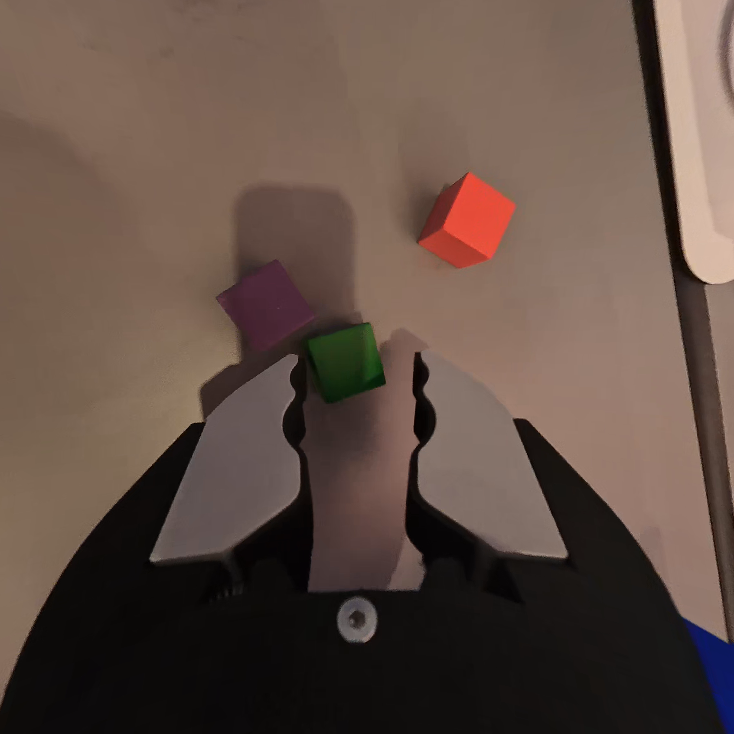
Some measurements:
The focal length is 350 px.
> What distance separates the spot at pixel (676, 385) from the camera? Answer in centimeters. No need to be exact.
21 cm
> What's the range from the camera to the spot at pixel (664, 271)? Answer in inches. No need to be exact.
8 in
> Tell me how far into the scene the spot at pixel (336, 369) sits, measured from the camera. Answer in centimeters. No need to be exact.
13 cm
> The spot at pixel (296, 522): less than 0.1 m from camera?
Yes
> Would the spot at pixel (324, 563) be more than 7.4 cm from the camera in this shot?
Yes
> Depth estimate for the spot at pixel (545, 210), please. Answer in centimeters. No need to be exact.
18 cm
